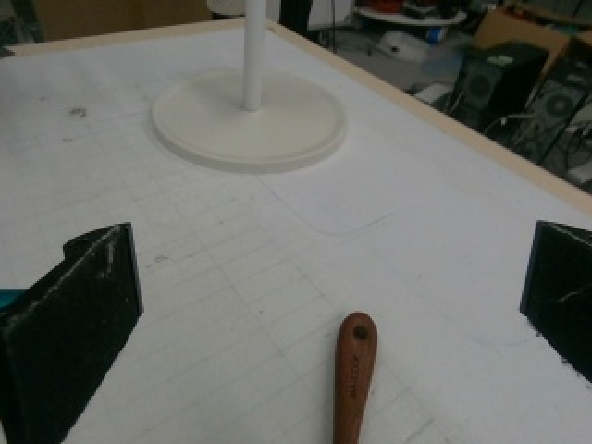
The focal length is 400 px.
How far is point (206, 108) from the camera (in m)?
0.427
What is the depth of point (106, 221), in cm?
30.7
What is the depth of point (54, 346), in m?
0.064
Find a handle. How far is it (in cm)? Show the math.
Pixel: (356, 346)
Opposite edges: (335, 376), (370, 380)
Size in pixels = √((370 − 335)² + (380 − 376)²) = 35 px
Actual size ≈ 1.9 cm
Depth = focal length × actual size ÷ size in pixels = 400 × 1.9 ÷ 35 = 21.7 cm
